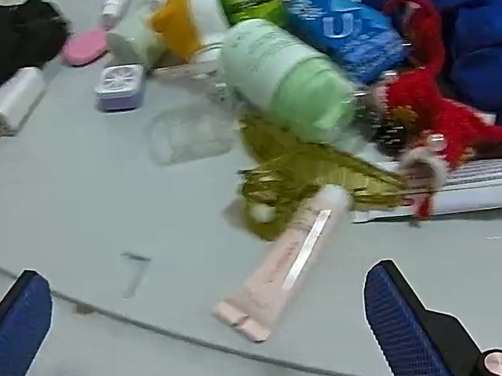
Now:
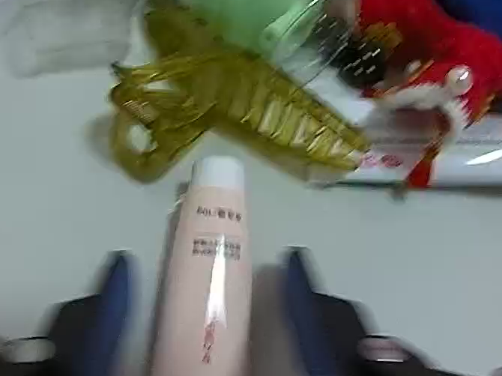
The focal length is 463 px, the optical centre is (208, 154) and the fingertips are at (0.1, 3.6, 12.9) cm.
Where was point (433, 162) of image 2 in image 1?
[432, 199]
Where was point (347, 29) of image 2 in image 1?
[378, 113]
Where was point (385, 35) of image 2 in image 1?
[406, 114]
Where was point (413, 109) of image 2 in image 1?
[422, 164]
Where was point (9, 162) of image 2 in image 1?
[160, 222]
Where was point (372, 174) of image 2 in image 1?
[395, 212]
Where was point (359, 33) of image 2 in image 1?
[388, 114]
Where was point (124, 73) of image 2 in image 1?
[248, 174]
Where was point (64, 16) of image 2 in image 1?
[186, 122]
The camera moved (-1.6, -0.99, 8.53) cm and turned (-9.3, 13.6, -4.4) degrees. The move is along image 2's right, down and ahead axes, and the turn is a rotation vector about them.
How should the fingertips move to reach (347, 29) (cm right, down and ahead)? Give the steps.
Same point in image 1: (378, 113)
Lens distortion: significant, but it mostly cancels in the depth
With the camera's turn undone = (378, 113) rotated by (9.3, -13.6, 4.4) degrees = (269, 49)
Shift in x = 269 - 347 = -78 px
Pixels from centre = 269 - 208 = 61 px
Depth = (focal length · move right - pixels from centre · move ahead) / shift = (463 · (-1.6) - 61 · 8.53) / (-78) = (-740.8 - 520.33) / (-78) = -1261.13 / (-78) = 16.2 cm
Right of the camera ≈ 5.2 cm
Down from the camera ≈ -4.6 cm
Offset = (right, down, depth) - fingertips = (5.2, -4.6, 16.2) - (0.1, 3.6, 12.9) = (5.1, -8.2, 3.3) cm
If I closed now, would that point be between the fingertips? no
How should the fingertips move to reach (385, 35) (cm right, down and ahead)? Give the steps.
Same point in image 1: (406, 114)
Lens distortion: significant, but it mostly cancels in the depth
With the camera's turn undone = (406, 114) rotated by (9.3, -13.6, 4.4) degrees = (294, 53)
Shift in x = 294 - 385 = -91 px
Pixels from centre = 294 - 208 = 86 px
Depth = (focal length · move right - pixels from centre · move ahead) / shift = (463 · (-1.6) - 86 · 8.53) / (-91) = (-740.8 - 733.58) / (-91) = -1474.38 / (-91) = 16.2 cm
Right of the camera ≈ 6.7 cm
Down from the camera ≈ -4.5 cm
Offset = (right, down, depth) - fingertips = (6.7, -4.5, 16.2) - (0.1, 3.6, 12.9) = (6.6, -8.1, 3.3) cm
If I closed now, would that point be between the fingertips? no
